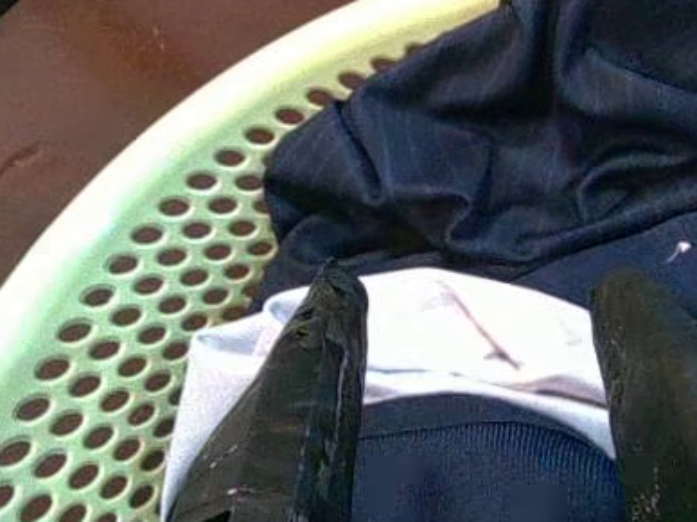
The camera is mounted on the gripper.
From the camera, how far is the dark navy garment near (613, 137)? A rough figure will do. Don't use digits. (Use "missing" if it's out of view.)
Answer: Nineteen centimetres
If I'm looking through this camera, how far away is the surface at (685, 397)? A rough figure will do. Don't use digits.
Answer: Seven centimetres
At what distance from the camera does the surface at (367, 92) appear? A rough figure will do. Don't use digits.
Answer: Twenty-one centimetres
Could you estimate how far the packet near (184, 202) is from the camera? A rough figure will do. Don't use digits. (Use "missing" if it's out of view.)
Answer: missing
